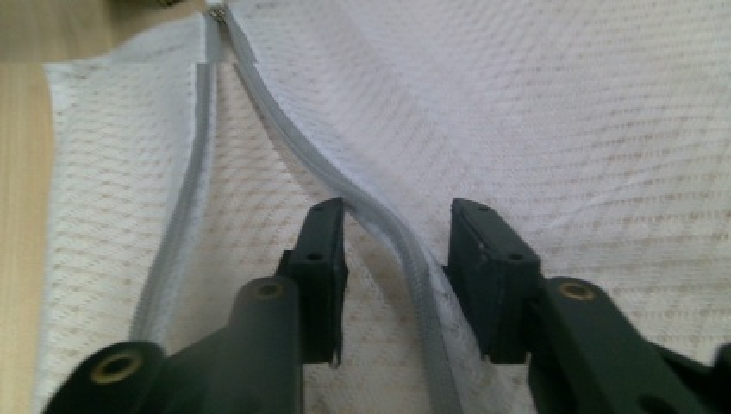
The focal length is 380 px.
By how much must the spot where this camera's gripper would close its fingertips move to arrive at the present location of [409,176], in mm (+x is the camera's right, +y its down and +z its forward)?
(6, -17, 15)

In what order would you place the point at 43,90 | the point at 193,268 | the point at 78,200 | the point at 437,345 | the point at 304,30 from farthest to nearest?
the point at 43,90
the point at 304,30
the point at 78,200
the point at 193,268
the point at 437,345

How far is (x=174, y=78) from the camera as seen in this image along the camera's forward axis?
17.9 cm

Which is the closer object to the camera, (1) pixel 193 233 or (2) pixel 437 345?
(2) pixel 437 345

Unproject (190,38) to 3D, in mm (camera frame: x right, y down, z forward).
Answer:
(-89, -85, 190)

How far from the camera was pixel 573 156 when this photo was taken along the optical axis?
117 mm

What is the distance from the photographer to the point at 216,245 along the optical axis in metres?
0.12

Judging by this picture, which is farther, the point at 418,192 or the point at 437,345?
the point at 418,192

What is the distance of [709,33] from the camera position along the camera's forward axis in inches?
5.22

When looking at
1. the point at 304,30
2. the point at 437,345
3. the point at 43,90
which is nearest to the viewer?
the point at 437,345

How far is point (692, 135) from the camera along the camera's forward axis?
0.362ft

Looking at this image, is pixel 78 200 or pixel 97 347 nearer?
pixel 97 347

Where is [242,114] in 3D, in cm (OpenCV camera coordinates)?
(-5.4, -4.0, 16.4)

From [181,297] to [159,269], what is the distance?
15 mm

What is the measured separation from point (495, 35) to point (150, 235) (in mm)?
159

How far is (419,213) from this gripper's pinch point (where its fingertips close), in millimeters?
10

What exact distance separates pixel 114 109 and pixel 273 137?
0.09m

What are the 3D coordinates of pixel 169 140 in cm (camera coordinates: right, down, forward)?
(-8.5, -2.9, 16.3)

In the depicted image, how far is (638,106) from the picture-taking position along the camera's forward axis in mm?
120

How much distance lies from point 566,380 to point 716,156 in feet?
0.35

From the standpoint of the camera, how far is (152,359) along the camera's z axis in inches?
2.24

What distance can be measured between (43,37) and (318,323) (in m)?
0.30

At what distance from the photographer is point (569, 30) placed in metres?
0.15

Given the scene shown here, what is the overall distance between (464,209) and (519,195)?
3.3cm

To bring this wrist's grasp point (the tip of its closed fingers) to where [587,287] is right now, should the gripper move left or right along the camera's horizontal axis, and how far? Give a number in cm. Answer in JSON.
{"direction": "right", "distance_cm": 3.0}

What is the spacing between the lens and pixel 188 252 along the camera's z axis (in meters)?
0.12

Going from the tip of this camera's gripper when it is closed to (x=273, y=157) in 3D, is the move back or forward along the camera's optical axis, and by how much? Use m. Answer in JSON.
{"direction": "forward", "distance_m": 0.032}
